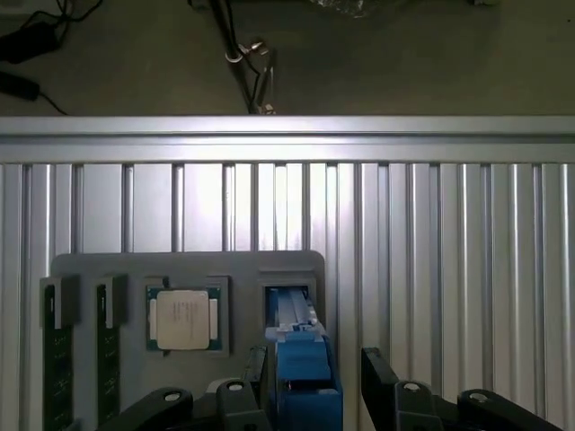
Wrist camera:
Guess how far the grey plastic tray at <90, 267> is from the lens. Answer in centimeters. 26.1 cm
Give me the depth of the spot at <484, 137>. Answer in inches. 10.8 in
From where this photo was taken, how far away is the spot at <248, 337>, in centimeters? 26.0 cm
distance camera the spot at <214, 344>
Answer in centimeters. 25.1 cm
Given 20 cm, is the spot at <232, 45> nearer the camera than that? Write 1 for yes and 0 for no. 0
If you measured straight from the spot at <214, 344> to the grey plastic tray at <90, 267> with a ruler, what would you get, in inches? 4.3 in
